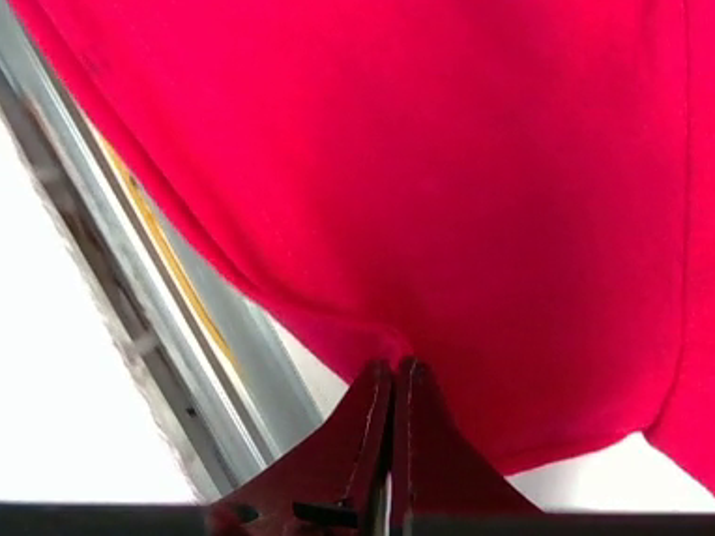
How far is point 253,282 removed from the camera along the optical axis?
0.530 ft

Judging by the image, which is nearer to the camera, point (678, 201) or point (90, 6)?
point (678, 201)

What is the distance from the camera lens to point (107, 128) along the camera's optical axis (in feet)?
0.547

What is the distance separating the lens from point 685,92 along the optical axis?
0.133 metres

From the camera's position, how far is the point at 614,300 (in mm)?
144

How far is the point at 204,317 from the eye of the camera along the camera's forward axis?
18.6 cm

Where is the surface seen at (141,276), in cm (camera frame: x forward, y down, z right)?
(19.0, 0.2, -5.4)

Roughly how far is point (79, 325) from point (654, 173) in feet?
0.457

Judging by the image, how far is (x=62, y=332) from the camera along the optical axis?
191 mm

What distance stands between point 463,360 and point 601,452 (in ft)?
0.123

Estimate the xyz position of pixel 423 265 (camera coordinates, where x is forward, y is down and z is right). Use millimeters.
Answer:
(155, -1, 14)

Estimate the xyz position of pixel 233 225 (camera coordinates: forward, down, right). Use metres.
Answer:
(0.163, -0.009, -0.027)

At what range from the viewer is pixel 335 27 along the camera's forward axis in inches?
5.95

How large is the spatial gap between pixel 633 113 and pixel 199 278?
0.108 m

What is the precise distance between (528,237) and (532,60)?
0.034m

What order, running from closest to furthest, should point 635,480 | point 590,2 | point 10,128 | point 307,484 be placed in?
point 307,484
point 590,2
point 635,480
point 10,128

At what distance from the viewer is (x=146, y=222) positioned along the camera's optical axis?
0.188 metres

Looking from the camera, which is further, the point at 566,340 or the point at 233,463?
the point at 233,463

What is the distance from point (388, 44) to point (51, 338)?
0.113m

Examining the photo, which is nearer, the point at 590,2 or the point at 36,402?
the point at 590,2

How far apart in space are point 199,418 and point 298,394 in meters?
0.030

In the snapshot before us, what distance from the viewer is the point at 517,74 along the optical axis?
5.56 inches

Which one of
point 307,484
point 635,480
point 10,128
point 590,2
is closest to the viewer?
point 307,484
